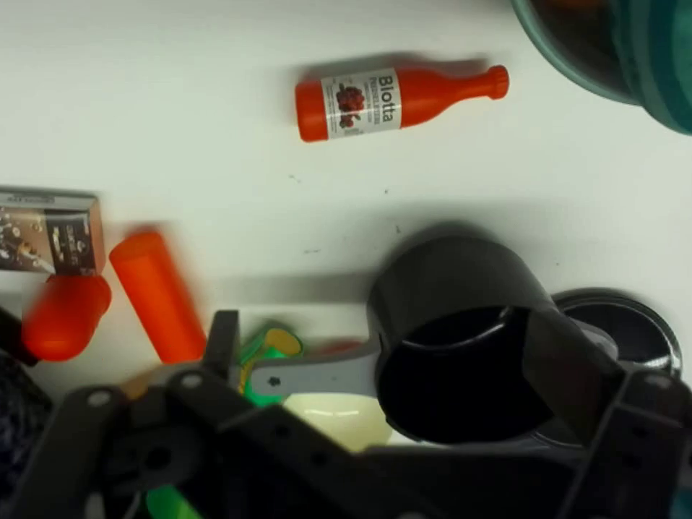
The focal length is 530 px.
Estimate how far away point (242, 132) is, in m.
0.309
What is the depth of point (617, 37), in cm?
18.9
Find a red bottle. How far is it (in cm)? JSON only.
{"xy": [388, 98], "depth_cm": 26.7}
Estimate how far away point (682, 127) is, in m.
0.188
